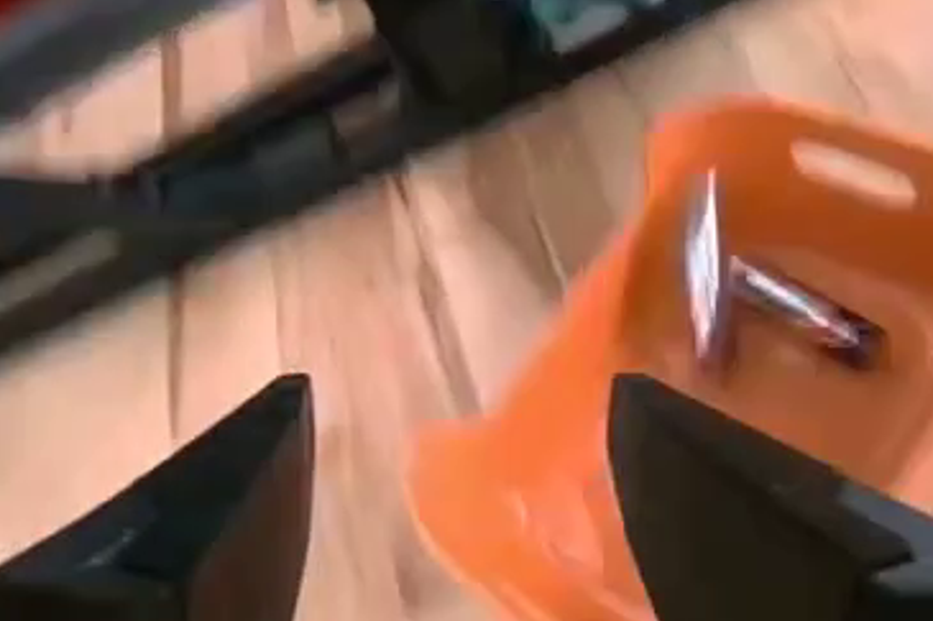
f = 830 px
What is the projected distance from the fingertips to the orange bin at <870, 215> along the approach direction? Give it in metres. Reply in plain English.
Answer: Along the tool axis, the orange bin at <870, 215> sits beyond the tool tip by 0.140 m.
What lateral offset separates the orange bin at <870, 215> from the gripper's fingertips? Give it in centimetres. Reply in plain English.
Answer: The side offset from the fingertips to the orange bin at <870, 215> works out to 13.1 cm right.
